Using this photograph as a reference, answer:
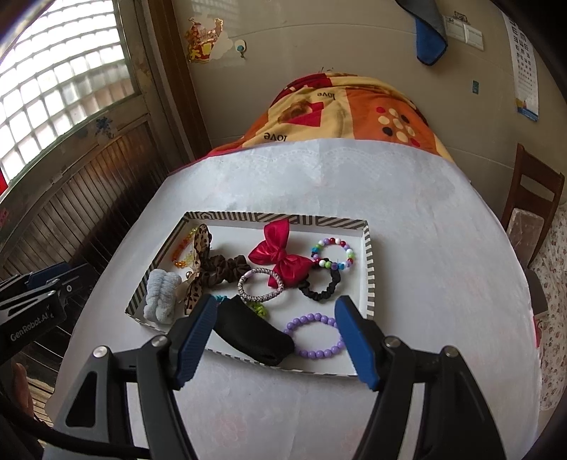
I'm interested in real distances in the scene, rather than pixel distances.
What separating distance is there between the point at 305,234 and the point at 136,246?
35.3cm

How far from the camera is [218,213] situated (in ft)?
1.24

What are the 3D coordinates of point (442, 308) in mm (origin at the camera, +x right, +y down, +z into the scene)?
(234, 93, 225)

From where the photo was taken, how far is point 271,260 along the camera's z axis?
1.040 ft

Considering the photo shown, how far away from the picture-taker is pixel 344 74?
479 millimetres

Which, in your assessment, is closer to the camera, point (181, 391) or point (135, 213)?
point (181, 391)

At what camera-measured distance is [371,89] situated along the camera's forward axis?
467 mm

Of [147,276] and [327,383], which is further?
[147,276]

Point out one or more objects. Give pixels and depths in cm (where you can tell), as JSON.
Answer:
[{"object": "purple bead bracelet", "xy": [315, 336]}, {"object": "red bow", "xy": [280, 257], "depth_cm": 30.5}, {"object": "pale blue fuzzy scrunchie", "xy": [161, 297], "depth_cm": 26.8}, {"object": "wooden chair", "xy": [532, 209]}, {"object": "striped-rim white tray", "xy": [369, 269], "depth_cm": 26.2}]

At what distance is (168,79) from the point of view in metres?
0.52

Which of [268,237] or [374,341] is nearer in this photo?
[374,341]

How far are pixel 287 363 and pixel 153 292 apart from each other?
7.92 inches

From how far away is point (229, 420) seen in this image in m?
0.18

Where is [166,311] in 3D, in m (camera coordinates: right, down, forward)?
(-0.147, 0.095, 0.259)

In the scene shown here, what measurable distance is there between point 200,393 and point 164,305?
12.9 cm

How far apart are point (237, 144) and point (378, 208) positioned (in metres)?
0.37

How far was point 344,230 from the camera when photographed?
332 millimetres

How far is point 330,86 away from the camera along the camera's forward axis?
511 millimetres
